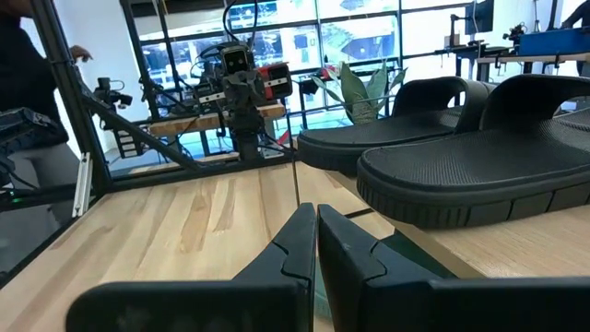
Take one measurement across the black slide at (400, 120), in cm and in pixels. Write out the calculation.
Actual size ≈ 16.1 cm
Endpoints: (299, 157), (493, 87)
Size in pixels = √((493 - 299)² + (157 - 87)²) = 206 px
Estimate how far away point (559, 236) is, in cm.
15.2
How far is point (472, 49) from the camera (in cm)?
359.2
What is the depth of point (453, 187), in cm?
16.4
